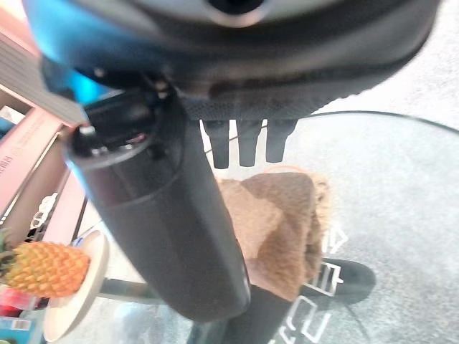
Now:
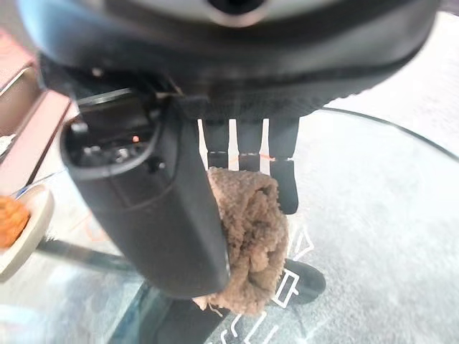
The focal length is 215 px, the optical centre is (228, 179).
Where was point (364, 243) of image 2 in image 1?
[407, 228]
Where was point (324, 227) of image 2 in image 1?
[361, 220]
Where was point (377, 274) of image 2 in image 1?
[428, 258]
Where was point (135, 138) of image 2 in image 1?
moved
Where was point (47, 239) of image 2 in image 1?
[108, 278]
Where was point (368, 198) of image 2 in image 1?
[399, 182]
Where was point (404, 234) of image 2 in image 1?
[446, 211]
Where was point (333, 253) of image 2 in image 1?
[376, 245]
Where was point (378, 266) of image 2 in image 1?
[427, 249]
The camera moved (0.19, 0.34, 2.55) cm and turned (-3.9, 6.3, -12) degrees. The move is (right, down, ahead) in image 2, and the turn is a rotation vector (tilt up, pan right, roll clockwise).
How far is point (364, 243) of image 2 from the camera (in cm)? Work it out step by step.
Match in image 1: (407, 228)
Lens distortion: small
Corrected for the turn = (407, 228) rotated by (3.9, -6.3, 12) degrees = (357, 240)
Disparity in x = 357 - 364 = -7 px, too small to triangulate
Estimated depth ≈ 41.7 cm
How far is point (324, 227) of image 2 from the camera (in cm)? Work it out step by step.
Match in image 1: (361, 220)
Lens distortion: small
Corrected for the turn = (361, 220) rotated by (3.9, -6.3, 12) degrees = (320, 226)
Disparity in x = 320 - 324 = -4 px, too small to triangulate
Estimated depth ≈ 47.1 cm
